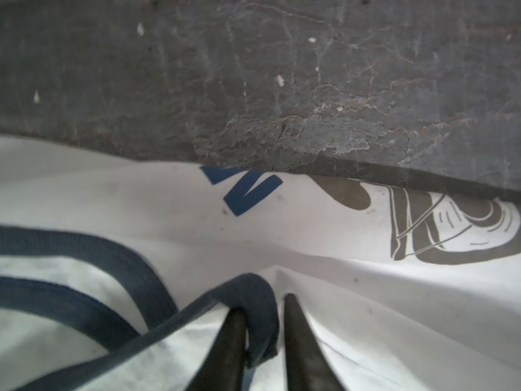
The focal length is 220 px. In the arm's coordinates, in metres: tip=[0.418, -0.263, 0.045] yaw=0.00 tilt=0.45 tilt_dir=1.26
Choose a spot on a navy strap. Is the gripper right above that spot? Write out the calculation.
Navy strap: at (246, 292)
Going straight down, the gripper lands at: (264, 314)
Error right in the picture: about -0.008 m
Error up in the picture: about 0.011 m
Picture right, in the arm's axes = (cos(yaw), sin(yaw)) = (cos(0.00), sin(0.00)) = (1.000, 0.000)
Picture up, in the arm's axes = (-sin(yaw), cos(yaw)) = (0.000, 1.000)
Move = error right * picture right + error up * picture up = -0.008 * (1.000, 0.000) + 0.011 * (0.000, 1.000) = (-0.008, 0.011) m
Target = tip + move = (0.418, -0.263) + (-0.008, 0.011) = (0.410, -0.252) m
Length of the move = sqrt((-0.008)^2 + 0.011^2) = 0.014 m
Lined up (within 0.02 m)? 0.014 < 0.02, so yes
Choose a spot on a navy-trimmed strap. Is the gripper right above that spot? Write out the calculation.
Navy-trimmed strap: at (50, 300)
Going straight down, the gripper lands at: (264, 314)
Error right in the picture: about -0.097 m
Error up in the picture: about 0.003 m
Picture right, in the arm's axes = (cos(yaw), sin(yaw)) = (cos(0.00), sin(0.00)) = (1.000, 0.000)
Picture up, in the arm's axes = (-sin(yaw), cos(yaw)) = (0.000, 1.000)
Move = error right * picture right + error up * picture up = -0.097 * (1.000, 0.000) + 0.003 * (0.000, 1.000) = (-0.097, 0.003) m
Target = tip + move = (0.418, -0.263) + (-0.097, 0.003) = (0.321, -0.260) m
Length of the move = sqrt((-0.097)^2 + 0.003^2) = 0.097 m
Lined up (within 0.02 m)? 0.097 >= 0.02, so no
